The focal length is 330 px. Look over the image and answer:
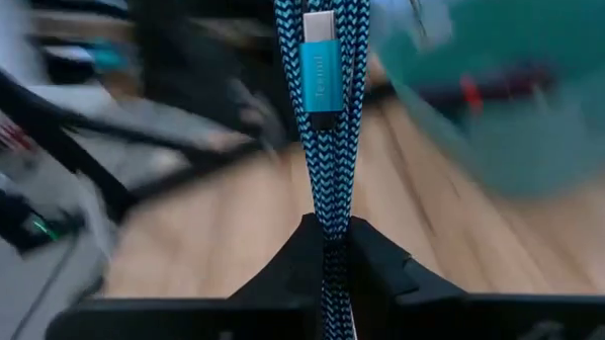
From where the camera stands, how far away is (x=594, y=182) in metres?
0.281

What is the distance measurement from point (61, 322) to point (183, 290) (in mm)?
407

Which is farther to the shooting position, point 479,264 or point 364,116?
point 364,116

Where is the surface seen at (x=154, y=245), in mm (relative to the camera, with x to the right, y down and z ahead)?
(-225, 115, 496)

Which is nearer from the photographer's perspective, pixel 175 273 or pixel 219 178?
pixel 175 273

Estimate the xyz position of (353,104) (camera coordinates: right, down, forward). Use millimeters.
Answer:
(14, -18, 92)

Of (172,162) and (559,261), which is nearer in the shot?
(559,261)

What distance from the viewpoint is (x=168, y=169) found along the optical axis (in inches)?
24.69

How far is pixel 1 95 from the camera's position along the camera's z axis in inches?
18.08

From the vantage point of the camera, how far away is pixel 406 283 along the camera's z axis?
0.063 meters

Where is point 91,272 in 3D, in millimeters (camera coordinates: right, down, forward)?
(-333, 162, 513)

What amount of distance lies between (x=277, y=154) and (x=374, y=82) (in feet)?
0.636

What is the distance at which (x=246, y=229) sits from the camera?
434 millimetres

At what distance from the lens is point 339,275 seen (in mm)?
99

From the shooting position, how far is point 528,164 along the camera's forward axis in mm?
263

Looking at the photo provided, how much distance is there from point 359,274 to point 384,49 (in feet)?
1.336

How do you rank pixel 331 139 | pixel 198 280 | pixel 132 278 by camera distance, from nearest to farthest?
1. pixel 331 139
2. pixel 198 280
3. pixel 132 278

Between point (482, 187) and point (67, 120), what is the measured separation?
0.566m

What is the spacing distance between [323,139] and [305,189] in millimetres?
349

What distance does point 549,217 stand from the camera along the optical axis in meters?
0.277

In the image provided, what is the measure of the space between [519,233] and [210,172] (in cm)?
45.9

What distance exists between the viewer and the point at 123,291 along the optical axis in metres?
0.450

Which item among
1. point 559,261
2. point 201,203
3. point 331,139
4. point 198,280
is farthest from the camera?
point 201,203
